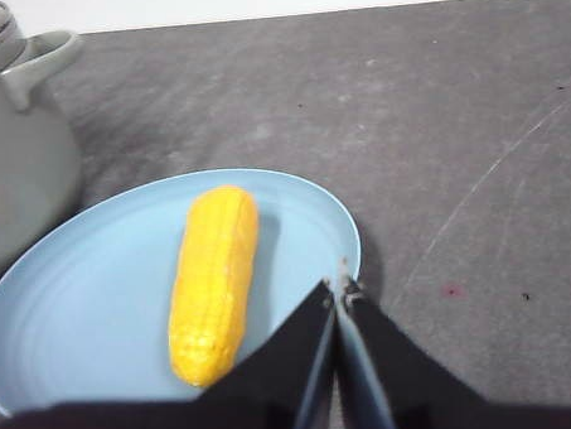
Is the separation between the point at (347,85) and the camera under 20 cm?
no
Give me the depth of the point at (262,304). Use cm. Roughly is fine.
31 cm
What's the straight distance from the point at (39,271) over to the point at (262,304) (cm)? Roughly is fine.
14 cm
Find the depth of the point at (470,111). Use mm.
453 mm
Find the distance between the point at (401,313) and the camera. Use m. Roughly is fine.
0.29 m
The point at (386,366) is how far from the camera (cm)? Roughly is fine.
9 cm
